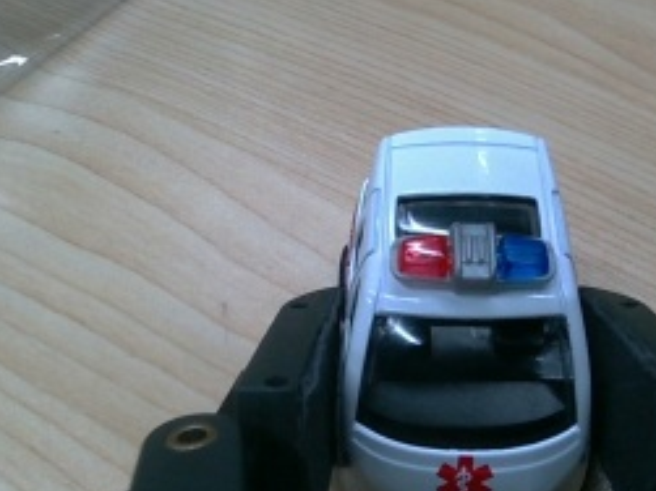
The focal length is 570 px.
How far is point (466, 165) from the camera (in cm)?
8.8
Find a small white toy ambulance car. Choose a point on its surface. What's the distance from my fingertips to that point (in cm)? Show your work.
Where the fingertips would meet: at (457, 325), depth ≈ 11.2 cm
Small white toy ambulance car: at (463, 366), depth ≈ 8.0 cm
Ahead = object depth - fingertip depth = 8.0 - 11.2 = -3.2 cm
Right of the fingertips ≈ -0.2 cm
Down from the fingertips ≈ 0.4 cm
Total distance = √(ahead² + right² + down²) = √((-3.2)² + (-0.2)² + 0.4²) = 3.2 cm
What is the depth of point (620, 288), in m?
0.123
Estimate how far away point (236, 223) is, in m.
0.132
